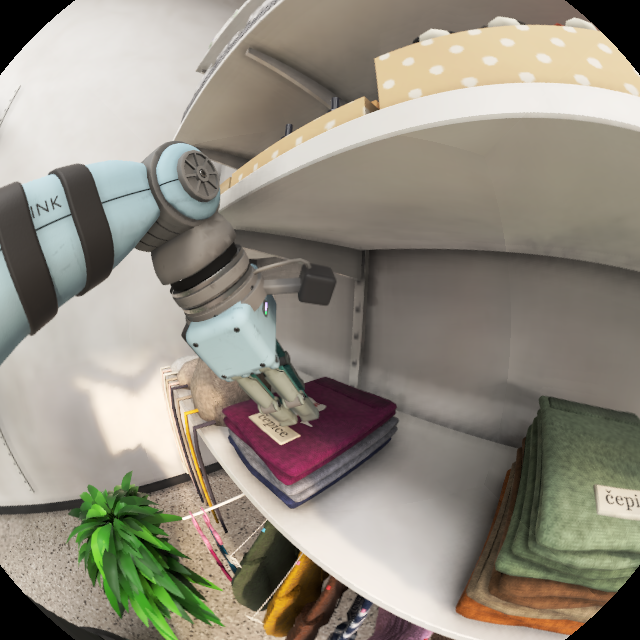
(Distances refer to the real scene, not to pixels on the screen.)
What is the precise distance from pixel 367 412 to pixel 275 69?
1.853 feet

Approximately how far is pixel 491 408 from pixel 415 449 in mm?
150

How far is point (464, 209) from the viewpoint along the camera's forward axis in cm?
15.0

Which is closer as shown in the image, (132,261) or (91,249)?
(91,249)

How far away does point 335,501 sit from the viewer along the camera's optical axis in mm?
222

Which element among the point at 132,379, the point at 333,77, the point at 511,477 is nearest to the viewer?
the point at 511,477

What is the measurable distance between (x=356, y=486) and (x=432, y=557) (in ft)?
0.431

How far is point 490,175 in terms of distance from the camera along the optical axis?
0.088m

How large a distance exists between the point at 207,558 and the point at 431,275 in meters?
1.282

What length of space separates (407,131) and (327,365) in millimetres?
542

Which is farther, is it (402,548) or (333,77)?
(333,77)

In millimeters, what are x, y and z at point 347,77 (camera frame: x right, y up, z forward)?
(51, 450, 288)

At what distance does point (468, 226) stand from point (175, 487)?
1.584 m

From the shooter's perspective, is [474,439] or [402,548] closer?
[402,548]

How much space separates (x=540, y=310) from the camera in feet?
0.836

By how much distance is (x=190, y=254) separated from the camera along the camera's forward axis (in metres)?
0.125

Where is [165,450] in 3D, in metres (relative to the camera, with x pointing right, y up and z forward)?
(-0.795, -0.671, 0.947)

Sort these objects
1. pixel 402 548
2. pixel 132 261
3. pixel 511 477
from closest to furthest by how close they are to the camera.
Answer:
1. pixel 402 548
2. pixel 511 477
3. pixel 132 261

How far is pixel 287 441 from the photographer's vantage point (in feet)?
0.778

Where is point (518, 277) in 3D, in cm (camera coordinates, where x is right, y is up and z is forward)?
(29.9, 6.4, 27.6)

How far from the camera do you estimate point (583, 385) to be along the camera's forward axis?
0.654ft

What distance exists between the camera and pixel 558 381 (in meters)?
0.233

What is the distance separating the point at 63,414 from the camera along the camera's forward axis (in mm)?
567
